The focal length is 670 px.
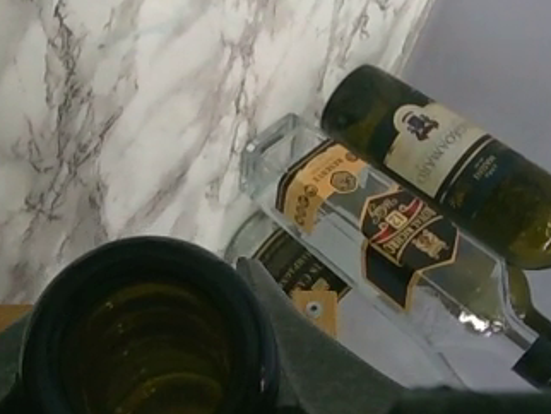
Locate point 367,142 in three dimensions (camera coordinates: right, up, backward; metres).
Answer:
(0.073, 0.053, -0.557)

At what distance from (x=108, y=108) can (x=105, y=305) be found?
28.6 centimetres

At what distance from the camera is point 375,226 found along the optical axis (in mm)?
468

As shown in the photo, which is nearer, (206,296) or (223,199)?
(206,296)

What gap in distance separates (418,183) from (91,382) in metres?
0.464

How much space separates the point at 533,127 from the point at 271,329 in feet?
1.902

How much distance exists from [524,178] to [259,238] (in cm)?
21.5

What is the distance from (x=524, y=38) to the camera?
59.0cm

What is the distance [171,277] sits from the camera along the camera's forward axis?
9.0 centimetres

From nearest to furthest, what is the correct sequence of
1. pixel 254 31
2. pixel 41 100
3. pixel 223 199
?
pixel 41 100 < pixel 254 31 < pixel 223 199

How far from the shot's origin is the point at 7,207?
0.349 metres

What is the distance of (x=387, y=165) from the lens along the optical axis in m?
0.551

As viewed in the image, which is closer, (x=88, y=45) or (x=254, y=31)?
(x=88, y=45)

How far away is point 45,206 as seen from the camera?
1.222ft

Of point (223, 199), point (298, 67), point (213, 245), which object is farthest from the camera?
point (213, 245)

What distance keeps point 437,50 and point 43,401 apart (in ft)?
2.029

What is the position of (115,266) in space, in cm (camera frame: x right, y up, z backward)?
(-2.2, -0.8, -9.0)

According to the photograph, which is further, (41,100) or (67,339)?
(41,100)

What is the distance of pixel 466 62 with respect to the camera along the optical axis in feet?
2.068

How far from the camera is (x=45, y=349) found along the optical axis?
8.4cm

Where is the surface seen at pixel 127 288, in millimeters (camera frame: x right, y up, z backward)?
(-21, -11, -92)

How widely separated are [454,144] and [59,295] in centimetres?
47.0

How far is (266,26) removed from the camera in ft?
1.406
